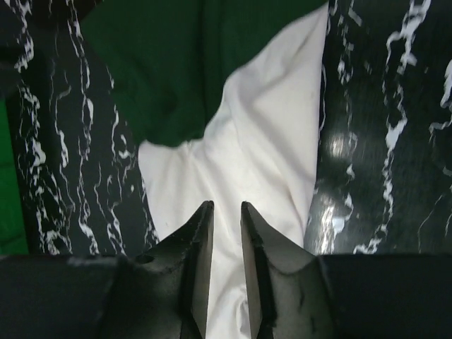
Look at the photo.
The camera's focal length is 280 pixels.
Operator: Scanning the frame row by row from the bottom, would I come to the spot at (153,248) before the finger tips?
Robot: yes
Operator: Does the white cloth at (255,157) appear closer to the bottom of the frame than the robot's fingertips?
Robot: no
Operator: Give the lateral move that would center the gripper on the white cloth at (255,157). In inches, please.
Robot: 1.2in to the right
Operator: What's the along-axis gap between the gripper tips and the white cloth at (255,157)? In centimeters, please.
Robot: around 12.6cm
